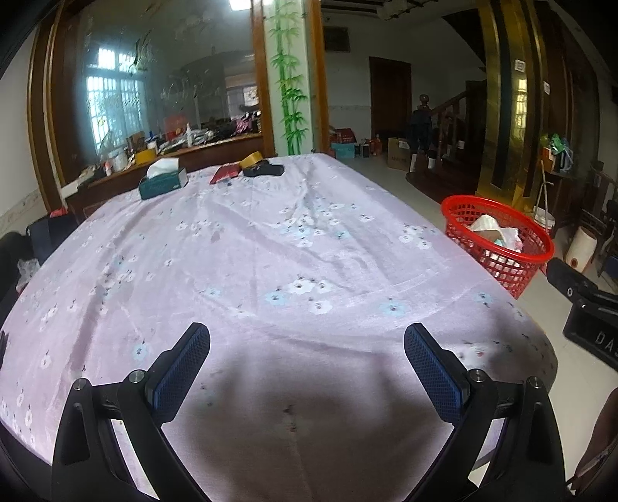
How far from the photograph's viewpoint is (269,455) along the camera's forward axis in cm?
10.6

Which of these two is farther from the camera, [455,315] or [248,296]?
[248,296]

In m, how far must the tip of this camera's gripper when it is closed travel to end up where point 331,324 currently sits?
0.072

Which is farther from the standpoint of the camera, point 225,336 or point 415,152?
point 415,152

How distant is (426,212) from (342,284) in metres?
2.227

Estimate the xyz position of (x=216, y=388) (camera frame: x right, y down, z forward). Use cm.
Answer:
(-6.8, 9.8, 14.9)

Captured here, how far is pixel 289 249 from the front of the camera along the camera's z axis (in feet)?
0.975

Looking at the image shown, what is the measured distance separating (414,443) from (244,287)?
0.212 metres

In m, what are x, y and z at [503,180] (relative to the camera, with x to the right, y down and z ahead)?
(1.542, -0.598, 1.319)

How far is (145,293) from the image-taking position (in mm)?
241

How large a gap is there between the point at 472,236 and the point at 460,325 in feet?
0.440

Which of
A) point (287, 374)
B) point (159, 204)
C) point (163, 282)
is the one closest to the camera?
point (287, 374)

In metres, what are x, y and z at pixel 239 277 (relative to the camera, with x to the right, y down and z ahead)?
(-0.077, 0.023, 0.260)

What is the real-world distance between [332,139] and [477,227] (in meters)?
4.234

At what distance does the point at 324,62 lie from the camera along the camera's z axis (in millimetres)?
780

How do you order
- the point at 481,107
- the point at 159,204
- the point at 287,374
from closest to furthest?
the point at 287,374, the point at 159,204, the point at 481,107

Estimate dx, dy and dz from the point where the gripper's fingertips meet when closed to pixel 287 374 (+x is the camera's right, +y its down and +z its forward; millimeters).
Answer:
(-14, 51, 28)

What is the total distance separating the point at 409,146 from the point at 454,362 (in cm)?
340.0

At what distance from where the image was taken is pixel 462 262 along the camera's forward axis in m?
0.237

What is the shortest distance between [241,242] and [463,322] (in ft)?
0.933

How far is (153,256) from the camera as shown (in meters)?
0.313

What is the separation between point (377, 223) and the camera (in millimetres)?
333

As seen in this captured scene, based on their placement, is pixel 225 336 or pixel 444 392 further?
pixel 225 336

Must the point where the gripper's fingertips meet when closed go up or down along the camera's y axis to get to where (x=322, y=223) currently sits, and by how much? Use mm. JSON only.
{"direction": "up", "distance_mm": 85}

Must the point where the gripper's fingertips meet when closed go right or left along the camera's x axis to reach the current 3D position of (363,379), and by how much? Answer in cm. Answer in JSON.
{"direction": "right", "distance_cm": 4.0}

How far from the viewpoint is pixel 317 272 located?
25.5 cm

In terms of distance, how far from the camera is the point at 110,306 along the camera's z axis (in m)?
0.221
